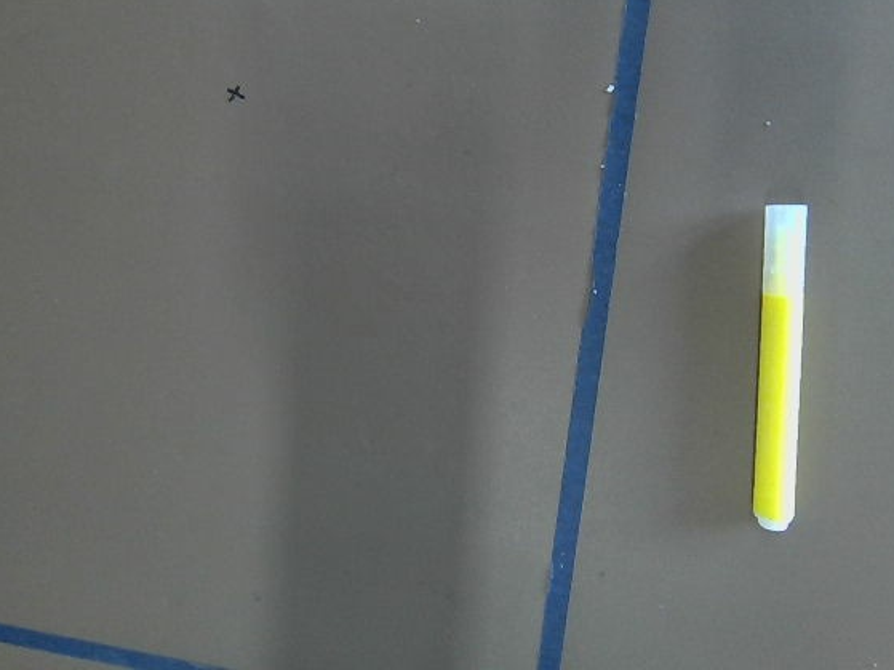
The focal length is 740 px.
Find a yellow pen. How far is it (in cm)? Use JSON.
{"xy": [784, 218], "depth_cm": 29.1}
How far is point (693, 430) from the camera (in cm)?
30.9
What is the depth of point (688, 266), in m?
0.302
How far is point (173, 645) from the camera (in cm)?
34.9
